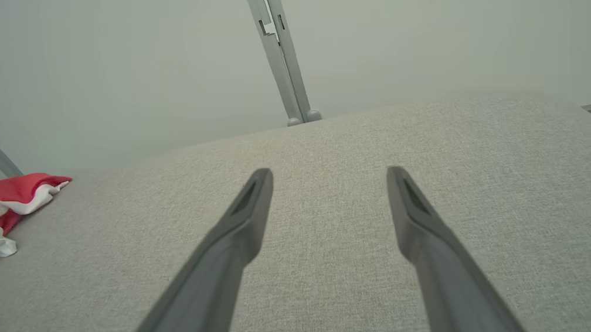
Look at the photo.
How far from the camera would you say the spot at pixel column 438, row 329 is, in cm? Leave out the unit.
6.0
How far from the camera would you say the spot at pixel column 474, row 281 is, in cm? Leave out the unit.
5.9
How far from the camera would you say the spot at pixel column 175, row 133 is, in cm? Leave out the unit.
83.8
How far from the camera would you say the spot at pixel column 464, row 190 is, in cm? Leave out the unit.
24.8
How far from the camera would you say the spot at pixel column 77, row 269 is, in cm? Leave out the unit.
31.6
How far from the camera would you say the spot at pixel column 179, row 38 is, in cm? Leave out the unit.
68.1
